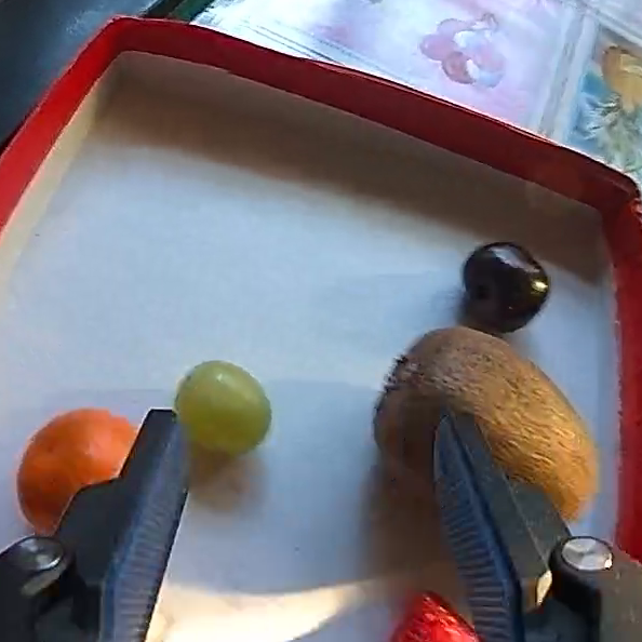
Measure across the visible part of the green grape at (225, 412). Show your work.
Actual size ≈ 2.4 cm
Endpoints: (195, 368), (250, 449)
Apparent size = √((250 − 195)² + (449 − 368)²) = 98 px
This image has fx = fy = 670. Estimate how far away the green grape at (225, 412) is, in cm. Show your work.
Distance = focal length × actual size ÷ apparent size = 670 × 2.4 ÷ 98 = 16.4 cm
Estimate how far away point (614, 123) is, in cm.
27.7
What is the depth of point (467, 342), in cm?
15.6
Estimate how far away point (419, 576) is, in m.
0.16
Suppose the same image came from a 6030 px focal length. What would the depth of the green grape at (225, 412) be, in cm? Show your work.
Distance = focal length × actual size ÷ apparent size = 6030 × 2.4 ÷ 98 = 147.7 cm
